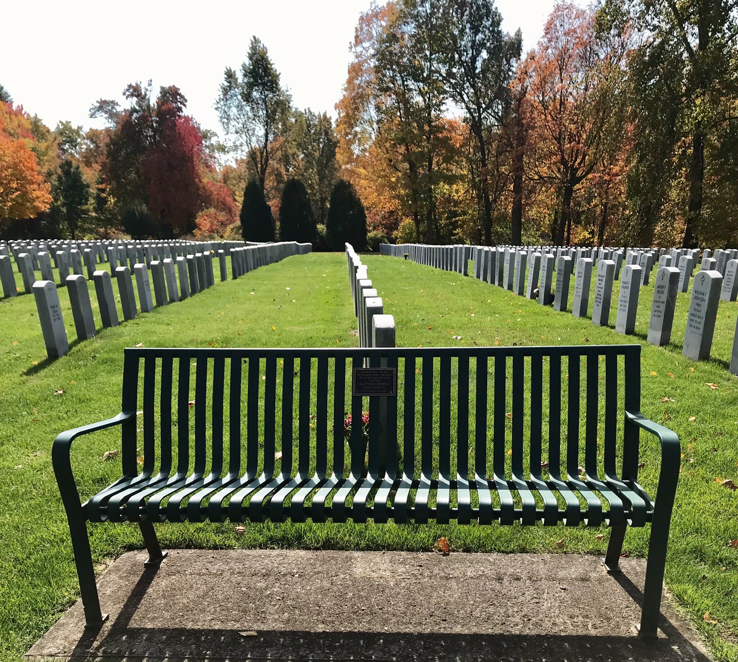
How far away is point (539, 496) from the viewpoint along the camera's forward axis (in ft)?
12.2

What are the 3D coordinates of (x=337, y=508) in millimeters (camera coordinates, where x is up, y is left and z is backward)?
(-859, 155, -2564)

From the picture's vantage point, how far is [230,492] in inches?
109

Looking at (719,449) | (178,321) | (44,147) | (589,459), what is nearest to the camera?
(589,459)

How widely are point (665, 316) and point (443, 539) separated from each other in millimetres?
5930

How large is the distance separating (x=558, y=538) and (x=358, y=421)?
1465 millimetres

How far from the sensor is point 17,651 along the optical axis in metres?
2.42

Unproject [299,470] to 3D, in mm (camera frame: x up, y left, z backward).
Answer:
(-805, 399, -3057)

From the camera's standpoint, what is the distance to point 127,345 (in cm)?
778

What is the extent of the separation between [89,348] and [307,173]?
52172 millimetres

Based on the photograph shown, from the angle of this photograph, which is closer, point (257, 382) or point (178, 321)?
point (257, 382)

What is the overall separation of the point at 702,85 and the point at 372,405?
2714 centimetres

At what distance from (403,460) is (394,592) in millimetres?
791

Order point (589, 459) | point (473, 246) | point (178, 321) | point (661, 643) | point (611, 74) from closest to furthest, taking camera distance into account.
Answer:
point (661, 643) < point (589, 459) < point (178, 321) < point (473, 246) < point (611, 74)

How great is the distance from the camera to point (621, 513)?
2.48 meters

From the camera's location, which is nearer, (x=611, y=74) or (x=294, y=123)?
(x=611, y=74)

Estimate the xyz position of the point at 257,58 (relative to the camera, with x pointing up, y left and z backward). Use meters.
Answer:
(26.16, 10.68, -50.81)

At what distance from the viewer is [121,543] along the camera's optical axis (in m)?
3.27

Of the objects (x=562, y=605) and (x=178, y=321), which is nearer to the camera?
(x=562, y=605)

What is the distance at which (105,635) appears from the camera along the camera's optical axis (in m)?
2.51

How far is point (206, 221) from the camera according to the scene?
60.2 m

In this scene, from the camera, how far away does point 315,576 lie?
292 centimetres

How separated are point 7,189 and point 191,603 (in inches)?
1617
